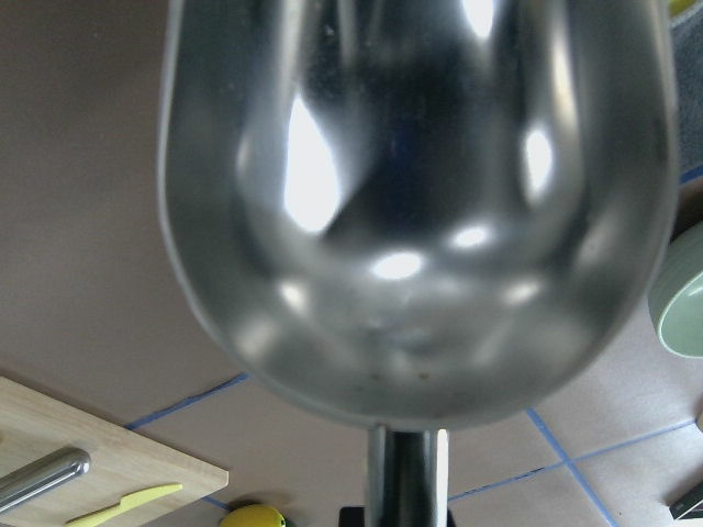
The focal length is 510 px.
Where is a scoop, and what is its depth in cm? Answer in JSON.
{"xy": [325, 194], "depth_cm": 12.8}
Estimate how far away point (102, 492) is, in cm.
54.7
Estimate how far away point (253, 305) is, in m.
0.118
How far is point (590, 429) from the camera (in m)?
0.597
